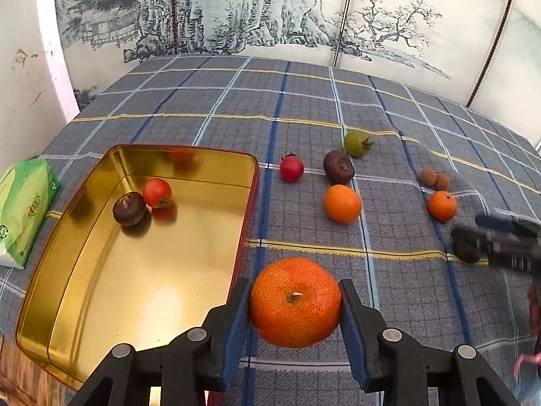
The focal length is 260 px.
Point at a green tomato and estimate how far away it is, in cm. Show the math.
Location: (357, 143)
Edges: (346, 133), (366, 152)
Size in the image = sqrt((366 - 346)**2 + (152 - 133)**2) = 28 px
True size ~ 3.6 cm
Distance from the camera = focal length * true size / size in the image = 260 * 3.6 / 28 = 33.4 cm
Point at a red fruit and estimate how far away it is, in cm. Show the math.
Location: (291, 168)
Edges: (290, 182), (293, 153)
Size in the image = sqrt((293 - 290)**2 + (182 - 153)**2) = 29 px
True size ~ 3.3 cm
Distance from the camera = focal length * true size / size in the image = 260 * 3.3 / 29 = 29.6 cm
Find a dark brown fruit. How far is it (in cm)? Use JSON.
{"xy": [129, 208], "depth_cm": 21.7}
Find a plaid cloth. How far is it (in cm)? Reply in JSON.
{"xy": [376, 110], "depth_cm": 43.6}
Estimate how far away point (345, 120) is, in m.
0.404
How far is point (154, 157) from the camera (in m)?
0.247
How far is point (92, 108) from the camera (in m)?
0.372
